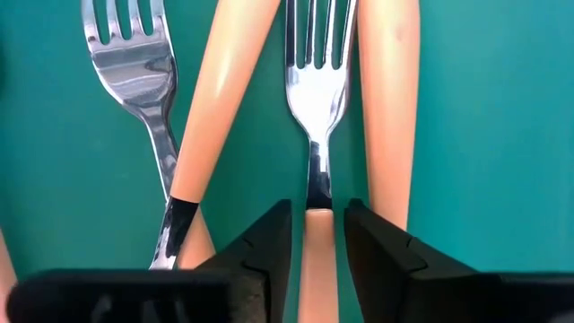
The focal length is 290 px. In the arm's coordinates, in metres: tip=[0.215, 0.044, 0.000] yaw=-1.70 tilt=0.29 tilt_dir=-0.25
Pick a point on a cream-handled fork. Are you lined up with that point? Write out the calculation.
Cream-handled fork: at (315, 107)
Where the gripper would land: (317, 211)
Gap right in the image ≈ -0.002 m
Gap up in the image ≈ 0.038 m
Image right, in the arm's axes = (cos(yaw), sin(yaw)) = (cos(-1.70), sin(-1.70)) = (-0.129, -0.992)
Image up, in the arm's axes = (-sin(yaw), cos(yaw)) = (0.992, -0.129)
Move = gap right * image right + gap up * image up = -0.002 * (-0.129, -0.992) + 0.038 * (0.992, -0.129) = (0.038, -0.003) m
New position = tip + move = (0.215, 0.044) + (0.038, -0.003) = (0.253, 0.041) m
Distance to move = sqrt(0.038^2 + (-0.003)^2) = 0.038 m
Lined up (within 0.02 m)? 0.038 >= 0.02, so no
